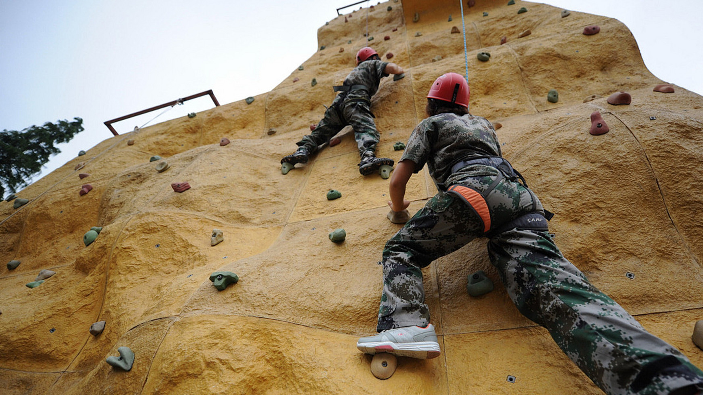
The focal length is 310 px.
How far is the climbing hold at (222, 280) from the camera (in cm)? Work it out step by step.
Edge pixels: (209, 279), (238, 279)
Real span ≈ 15.7 cm
Span in pixels = 238 − 209 = 29 px
Depth = focal length × real span ÷ span in pixels = 310 × 15.7 ÷ 29 = 167.8 cm
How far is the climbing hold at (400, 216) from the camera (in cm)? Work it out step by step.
Edge pixels: (386, 217), (410, 216)
Real span ≈ 14.9 cm
Span in pixels = √((410 − 386)² + (217 − 216)²) = 24 px
Depth = focal length × real span ÷ span in pixels = 310 × 14.9 ÷ 24 = 192.5 cm
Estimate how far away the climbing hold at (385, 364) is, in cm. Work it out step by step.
Edge pixels: (383, 352), (383, 379)
Real span ≈ 11.0 cm
Span in pixels = 379 − 352 = 27 px
Depth = focal length × real span ÷ span in pixels = 310 × 11.0 ÷ 27 = 126.3 cm
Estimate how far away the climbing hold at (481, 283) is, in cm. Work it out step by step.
Edge pixels: (466, 285), (493, 285)
Real span ≈ 13.1 cm
Span in pixels = 493 − 466 = 27 px
Depth = focal length × real span ÷ span in pixels = 310 × 13.1 ÷ 27 = 150.4 cm
